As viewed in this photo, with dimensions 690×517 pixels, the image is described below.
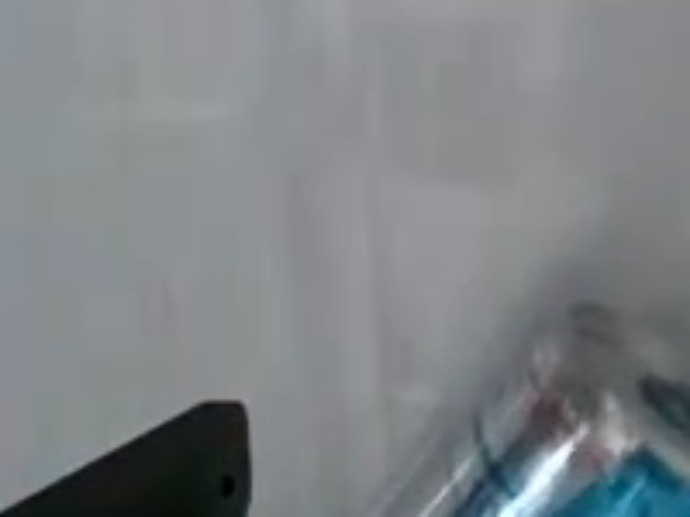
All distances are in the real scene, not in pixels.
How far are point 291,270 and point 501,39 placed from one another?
64 millimetres

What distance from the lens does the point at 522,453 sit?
0.19 metres

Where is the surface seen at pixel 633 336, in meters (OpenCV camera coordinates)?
(0.055, 0.015, 0.206)

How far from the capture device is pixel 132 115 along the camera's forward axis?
233 mm

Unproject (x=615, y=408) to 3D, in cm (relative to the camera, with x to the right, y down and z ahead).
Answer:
(4.4, 2.4, 17.8)

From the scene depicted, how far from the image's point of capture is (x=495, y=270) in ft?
0.74

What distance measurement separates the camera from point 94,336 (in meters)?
0.25

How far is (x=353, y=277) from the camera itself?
0.23m

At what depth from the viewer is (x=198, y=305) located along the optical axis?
9.49 inches

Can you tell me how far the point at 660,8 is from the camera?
20.3 cm

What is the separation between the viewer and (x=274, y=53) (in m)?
0.22

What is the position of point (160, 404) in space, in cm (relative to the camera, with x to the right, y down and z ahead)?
(-3.9, 3.2, 25.0)

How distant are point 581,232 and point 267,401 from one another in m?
0.08

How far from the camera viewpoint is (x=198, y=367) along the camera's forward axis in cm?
24.5

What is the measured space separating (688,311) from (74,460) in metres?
0.14

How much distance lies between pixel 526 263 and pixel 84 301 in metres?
0.10
